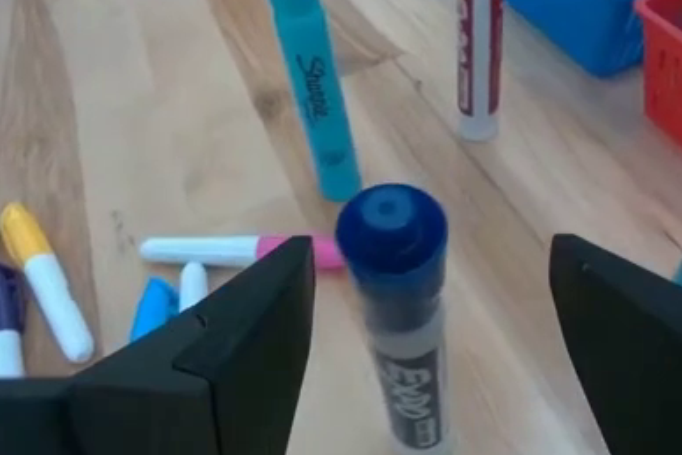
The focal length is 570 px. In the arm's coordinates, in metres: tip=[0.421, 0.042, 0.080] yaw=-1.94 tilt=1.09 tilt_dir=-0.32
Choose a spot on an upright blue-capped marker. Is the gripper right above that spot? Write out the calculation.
Upright blue-capped marker: at (394, 297)
Spot straight below the gripper: (432, 252)
Offset right in the image ≈ -0.006 m
Offset up in the image ≈ -0.014 m
Image right, in the arm's axes = (cos(yaw), sin(yaw)) = (cos(-1.94), sin(-1.94)) = (-0.361, -0.933)
Image up, in the arm's axes = (-sin(yaw), cos(yaw)) = (0.933, -0.361)
Move = offset right × image right + offset up × image up = -0.006 × (-0.361, -0.933) + (-0.014) × (0.933, -0.361) = (-0.011, 0.011) m
Goal = tip + move = (0.421, 0.042) + (-0.011, 0.011) = (0.410, 0.053) m
Distance to move = √((-0.011)² + 0.011²) = 0.016 m
Lined up (within 0.02 m)? 0.016 < 0.02, so yes
